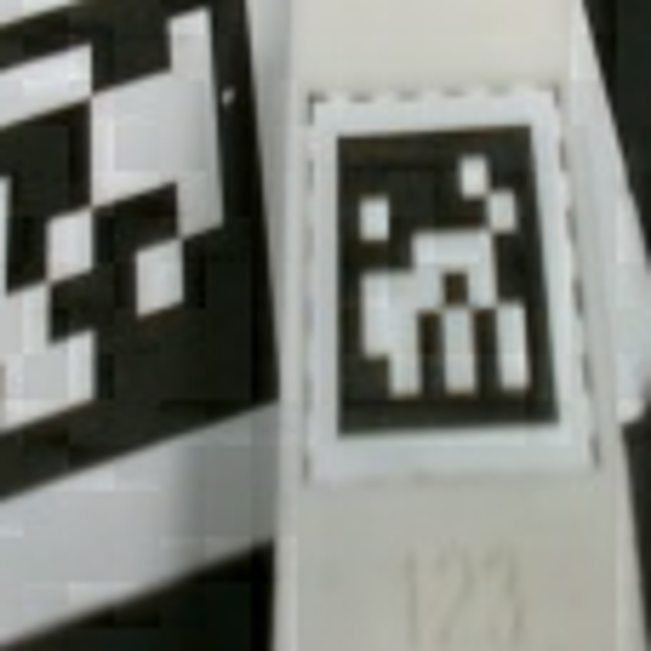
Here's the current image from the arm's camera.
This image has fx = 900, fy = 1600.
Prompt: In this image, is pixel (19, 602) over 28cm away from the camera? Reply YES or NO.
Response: NO

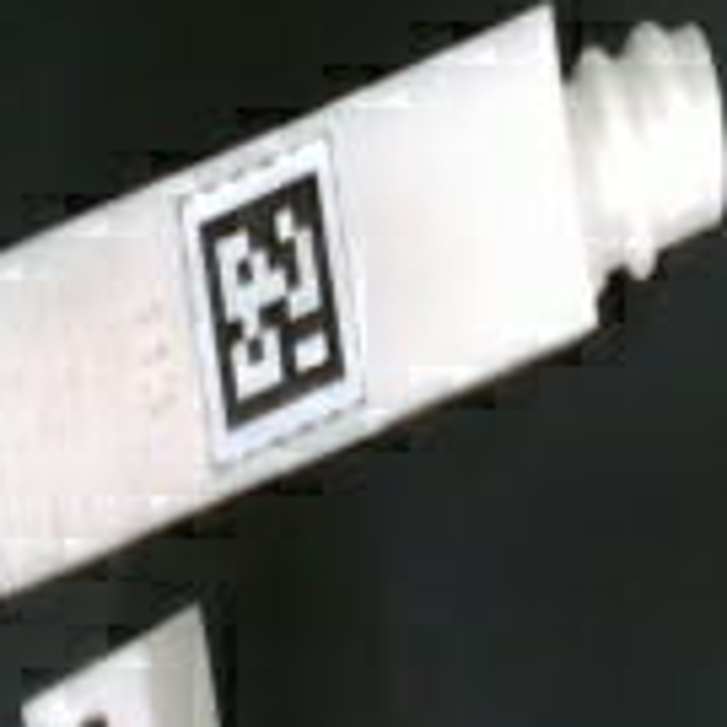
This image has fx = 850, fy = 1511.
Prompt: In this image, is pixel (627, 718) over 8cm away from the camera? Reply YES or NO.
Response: YES

